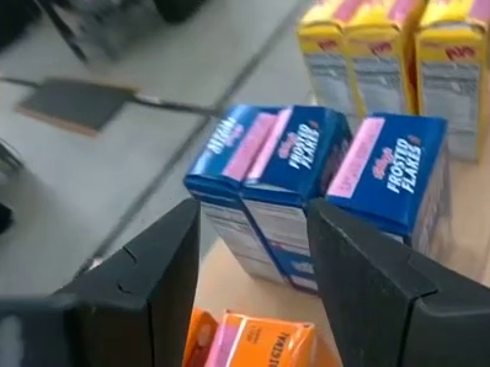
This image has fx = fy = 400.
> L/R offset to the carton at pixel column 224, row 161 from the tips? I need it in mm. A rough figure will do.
10 mm left
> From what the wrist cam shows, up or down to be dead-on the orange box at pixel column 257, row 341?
down
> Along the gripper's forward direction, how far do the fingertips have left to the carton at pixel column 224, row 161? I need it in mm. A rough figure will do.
about 124 mm
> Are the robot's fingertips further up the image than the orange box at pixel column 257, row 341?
yes
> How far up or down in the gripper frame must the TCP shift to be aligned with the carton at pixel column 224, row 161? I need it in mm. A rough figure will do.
33 mm down
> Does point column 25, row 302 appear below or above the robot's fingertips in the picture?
below
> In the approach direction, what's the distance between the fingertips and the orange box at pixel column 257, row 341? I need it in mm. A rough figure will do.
about 26 mm
